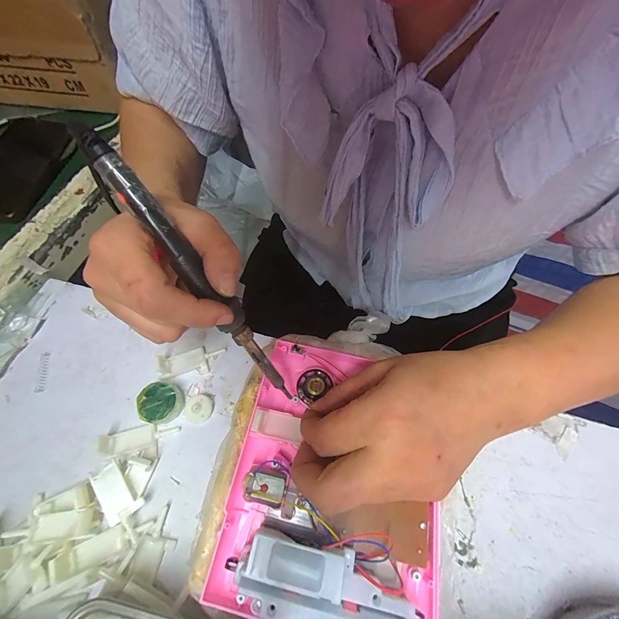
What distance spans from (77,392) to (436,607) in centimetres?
30.6

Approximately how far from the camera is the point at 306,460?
18.0 cm

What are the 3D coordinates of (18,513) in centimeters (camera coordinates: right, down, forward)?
(-21.3, 14.9, 21.8)

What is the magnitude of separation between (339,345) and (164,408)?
15.1 centimetres

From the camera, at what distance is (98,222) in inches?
14.84

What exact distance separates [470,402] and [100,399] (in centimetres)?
28.9

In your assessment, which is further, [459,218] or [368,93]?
[459,218]

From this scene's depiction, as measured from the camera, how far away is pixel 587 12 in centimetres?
12.8

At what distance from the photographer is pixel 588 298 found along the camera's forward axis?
235 millimetres

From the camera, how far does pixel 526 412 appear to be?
17.8 cm

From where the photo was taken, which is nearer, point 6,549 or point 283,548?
point 283,548

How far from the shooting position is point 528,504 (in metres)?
0.228

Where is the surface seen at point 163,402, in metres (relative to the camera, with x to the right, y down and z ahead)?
(-0.119, 0.076, 0.243)

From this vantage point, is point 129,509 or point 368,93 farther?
point 129,509

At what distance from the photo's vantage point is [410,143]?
0.183 meters

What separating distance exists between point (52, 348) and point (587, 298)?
0.465 meters

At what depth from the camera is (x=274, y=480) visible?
191 mm

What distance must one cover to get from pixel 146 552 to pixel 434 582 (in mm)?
189

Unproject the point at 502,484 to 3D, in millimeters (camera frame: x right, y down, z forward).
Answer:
(151, 137, 234)

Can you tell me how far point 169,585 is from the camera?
20.0cm
